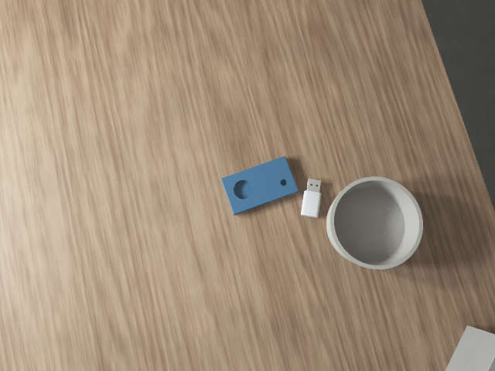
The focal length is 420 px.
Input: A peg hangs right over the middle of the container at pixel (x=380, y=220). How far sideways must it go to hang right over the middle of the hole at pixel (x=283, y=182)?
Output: Approximately 8.7 cm.
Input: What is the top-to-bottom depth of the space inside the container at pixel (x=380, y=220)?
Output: Approximately 2.7 cm.
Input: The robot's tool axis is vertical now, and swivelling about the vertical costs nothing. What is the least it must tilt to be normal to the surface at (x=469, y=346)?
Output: Approximately 90°.
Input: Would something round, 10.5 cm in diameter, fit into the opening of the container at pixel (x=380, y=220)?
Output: No.
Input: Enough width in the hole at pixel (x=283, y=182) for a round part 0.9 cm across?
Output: No.
